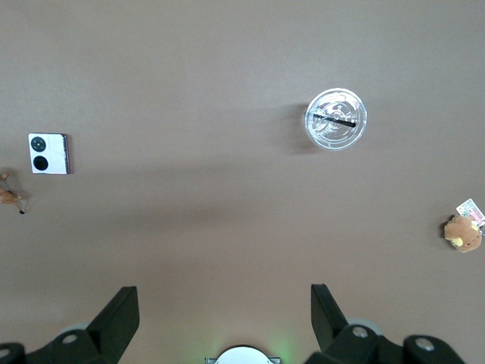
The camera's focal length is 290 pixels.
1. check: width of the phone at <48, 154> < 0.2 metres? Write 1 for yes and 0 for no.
1
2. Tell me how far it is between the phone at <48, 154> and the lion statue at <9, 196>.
approximately 0.134 metres
